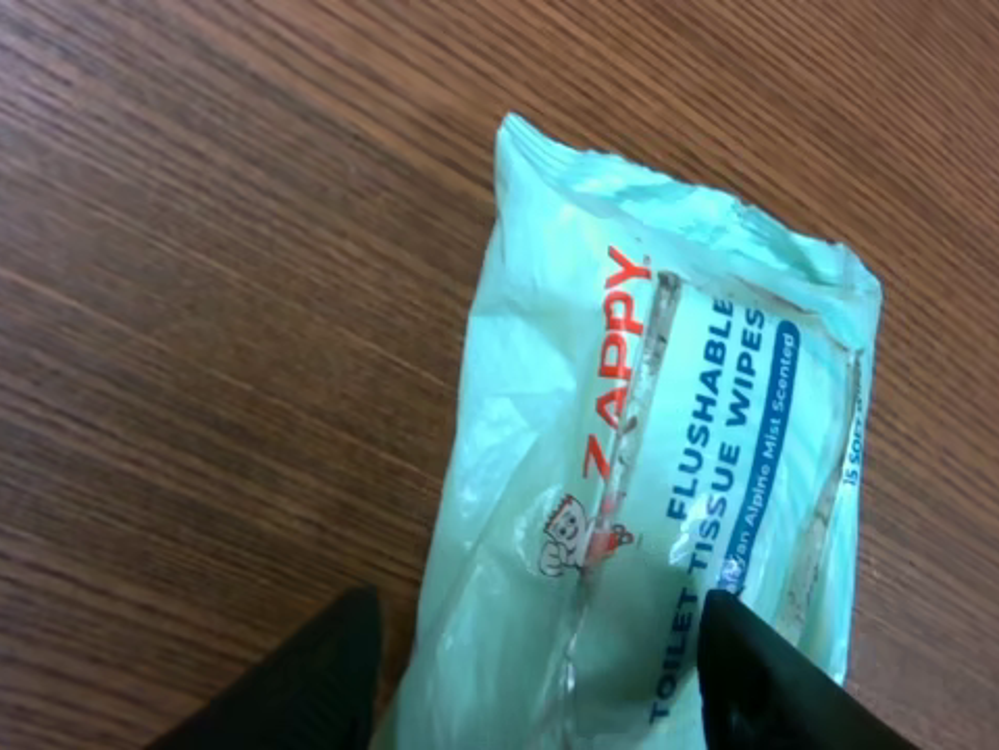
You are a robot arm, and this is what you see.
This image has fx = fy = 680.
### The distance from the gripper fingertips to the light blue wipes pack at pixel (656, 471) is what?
Distance from the claw tips to the light blue wipes pack at pixel (656, 471) is estimated at 0.03 m.

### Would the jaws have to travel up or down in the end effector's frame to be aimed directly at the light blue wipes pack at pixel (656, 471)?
To aim directly at the light blue wipes pack at pixel (656, 471), the end effector must shift, in its own frame, up.

